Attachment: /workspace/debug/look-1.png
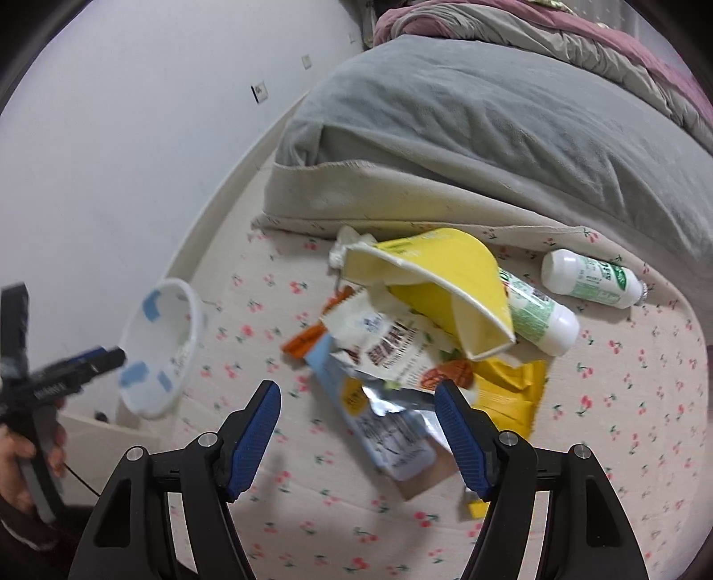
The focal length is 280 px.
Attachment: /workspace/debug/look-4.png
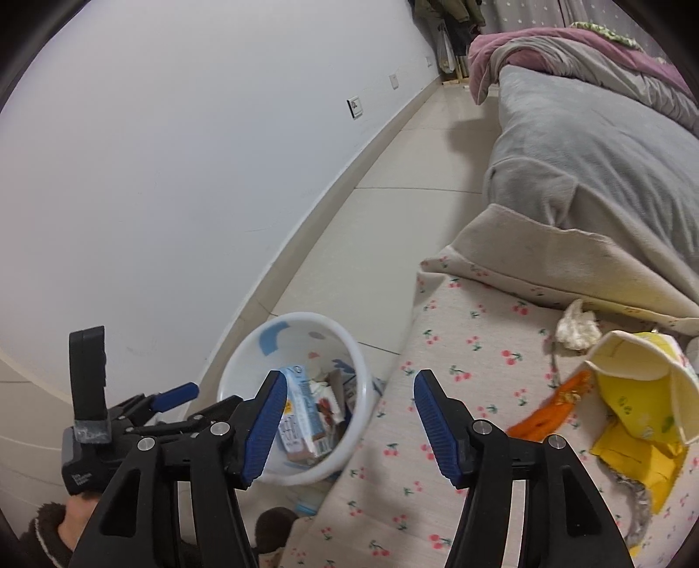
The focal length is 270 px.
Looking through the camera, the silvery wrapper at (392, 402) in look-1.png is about 14.3 centimetres away.
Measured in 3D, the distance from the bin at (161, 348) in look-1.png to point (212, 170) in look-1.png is 66.7 centimetres.
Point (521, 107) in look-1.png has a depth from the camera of 14.8 centimetres.
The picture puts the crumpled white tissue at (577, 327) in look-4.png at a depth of 15.8 centimetres.
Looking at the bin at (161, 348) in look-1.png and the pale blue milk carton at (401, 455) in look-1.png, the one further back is the bin.
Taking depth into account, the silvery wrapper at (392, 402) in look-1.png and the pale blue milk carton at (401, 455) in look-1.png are 3.2 centimetres apart.
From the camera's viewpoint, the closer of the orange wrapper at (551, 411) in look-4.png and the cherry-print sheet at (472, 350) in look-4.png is the orange wrapper.
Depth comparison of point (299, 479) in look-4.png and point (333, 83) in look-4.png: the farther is point (333, 83) in look-4.png.
